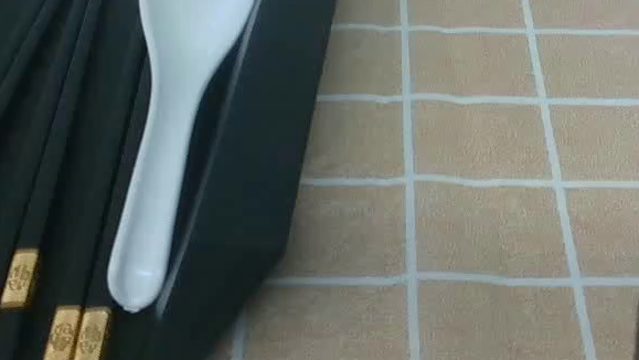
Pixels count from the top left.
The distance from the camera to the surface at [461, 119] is 35 centimeters.
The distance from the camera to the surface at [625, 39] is 38 centimeters.
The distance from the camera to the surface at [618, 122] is 35 centimeters.
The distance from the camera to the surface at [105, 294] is 29 centimeters.
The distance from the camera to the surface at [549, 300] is 30 centimeters.
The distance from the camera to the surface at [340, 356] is 29 centimeters.
